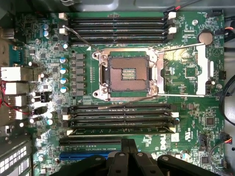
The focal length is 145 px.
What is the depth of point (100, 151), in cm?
21.1
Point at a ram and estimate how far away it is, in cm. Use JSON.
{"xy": [121, 130], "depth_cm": 19.6}
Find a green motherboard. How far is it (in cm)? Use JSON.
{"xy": [183, 78], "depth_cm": 21.2}
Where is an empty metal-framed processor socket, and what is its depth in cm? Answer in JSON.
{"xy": [124, 73], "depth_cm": 21.0}
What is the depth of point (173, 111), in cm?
19.9
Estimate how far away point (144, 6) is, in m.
0.199
